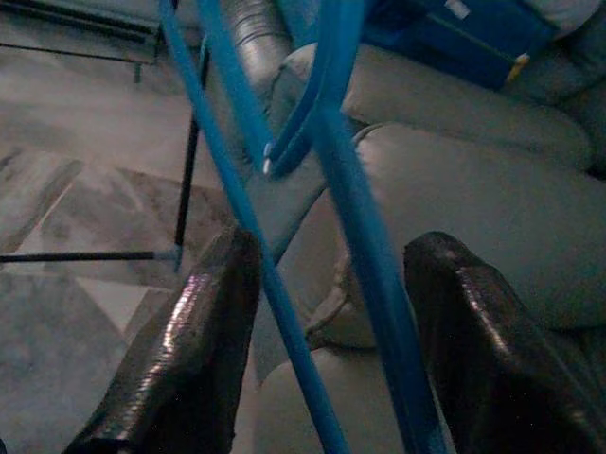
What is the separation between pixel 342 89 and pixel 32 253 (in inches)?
32.45

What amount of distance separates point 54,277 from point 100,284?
8.1 centimetres

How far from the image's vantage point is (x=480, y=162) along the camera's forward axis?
0.43 meters

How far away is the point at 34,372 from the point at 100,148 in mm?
508

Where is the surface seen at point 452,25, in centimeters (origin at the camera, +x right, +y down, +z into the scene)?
(21.4, -28.9, 54.8)

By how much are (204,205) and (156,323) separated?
35.43 inches

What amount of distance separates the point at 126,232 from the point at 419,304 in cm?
84.1

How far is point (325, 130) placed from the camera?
96 mm

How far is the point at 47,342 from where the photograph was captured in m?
0.66

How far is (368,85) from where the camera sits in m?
0.46

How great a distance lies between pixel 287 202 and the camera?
1.815 feet

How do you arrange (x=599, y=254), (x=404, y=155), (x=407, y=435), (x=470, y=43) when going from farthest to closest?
(x=470, y=43) > (x=599, y=254) > (x=404, y=155) > (x=407, y=435)

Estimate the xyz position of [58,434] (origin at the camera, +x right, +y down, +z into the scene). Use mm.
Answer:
(-384, 329, 596)

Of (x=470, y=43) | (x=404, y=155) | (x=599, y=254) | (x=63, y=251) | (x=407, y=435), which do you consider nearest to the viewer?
(x=407, y=435)

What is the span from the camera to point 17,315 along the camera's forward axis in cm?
66.3

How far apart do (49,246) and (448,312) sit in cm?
85.7

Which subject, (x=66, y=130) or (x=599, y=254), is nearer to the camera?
(x=599, y=254)

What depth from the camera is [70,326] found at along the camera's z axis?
68.7 centimetres

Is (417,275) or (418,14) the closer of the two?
(417,275)

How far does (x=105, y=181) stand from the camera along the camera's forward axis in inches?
34.07

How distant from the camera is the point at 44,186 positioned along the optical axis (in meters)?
0.81

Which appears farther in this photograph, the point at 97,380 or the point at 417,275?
the point at 97,380

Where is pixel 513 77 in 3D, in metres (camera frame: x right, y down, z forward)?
(0.392, -0.276, 0.710)
